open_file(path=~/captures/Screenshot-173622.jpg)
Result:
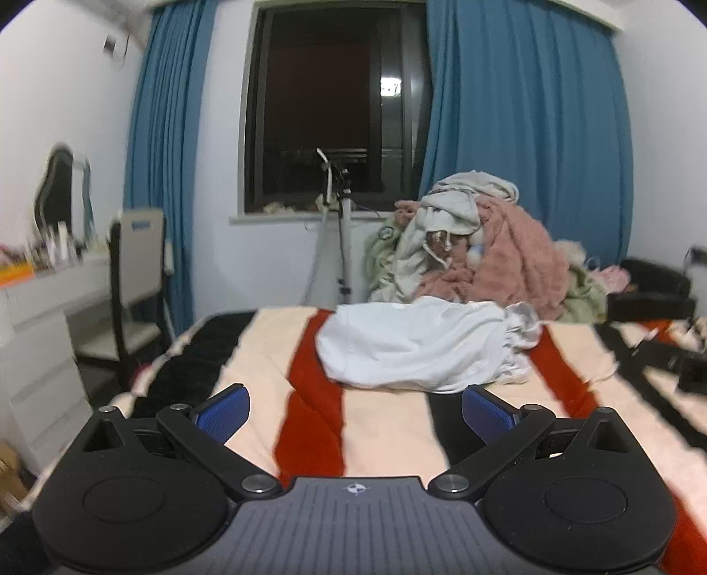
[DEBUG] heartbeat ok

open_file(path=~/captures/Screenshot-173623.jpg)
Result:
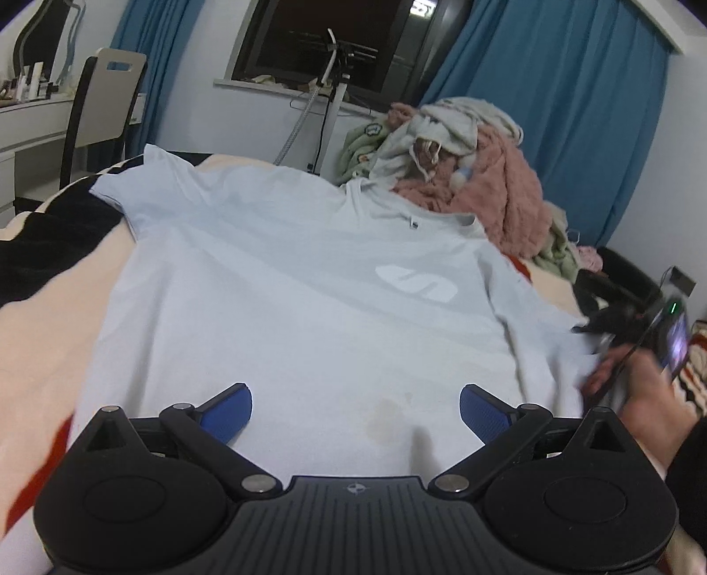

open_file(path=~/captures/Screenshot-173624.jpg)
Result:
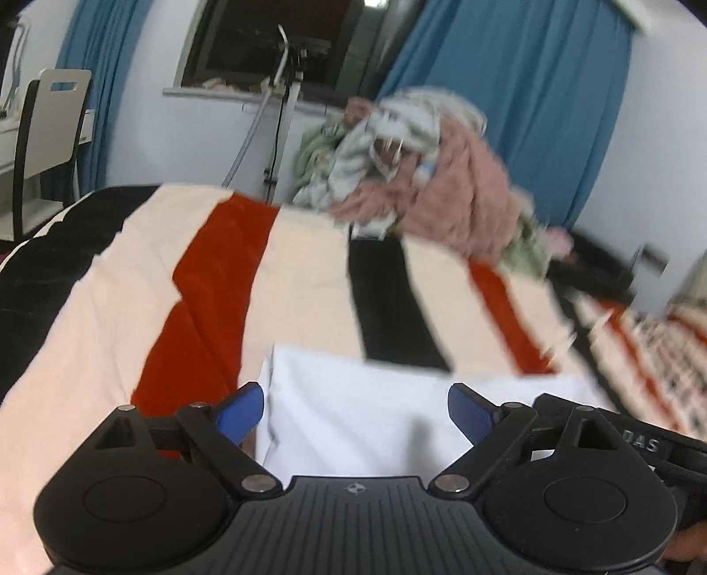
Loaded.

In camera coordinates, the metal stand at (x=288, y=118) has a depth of 1.02 meters.
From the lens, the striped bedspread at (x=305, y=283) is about 0.33 meters away.
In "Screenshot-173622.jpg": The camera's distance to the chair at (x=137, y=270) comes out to 1.04 meters.
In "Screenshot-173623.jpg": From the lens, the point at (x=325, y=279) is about 0.30 meters away.
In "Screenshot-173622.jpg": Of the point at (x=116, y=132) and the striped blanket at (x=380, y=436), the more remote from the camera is the point at (x=116, y=132).
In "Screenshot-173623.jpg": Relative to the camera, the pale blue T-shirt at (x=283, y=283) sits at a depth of 0.27 meters.
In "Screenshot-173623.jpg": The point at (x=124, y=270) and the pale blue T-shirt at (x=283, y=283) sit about 0.14 meters from each other.
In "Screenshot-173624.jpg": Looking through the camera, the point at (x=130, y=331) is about 0.19 meters away.
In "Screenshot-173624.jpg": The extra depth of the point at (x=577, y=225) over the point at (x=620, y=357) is 1.22 meters.
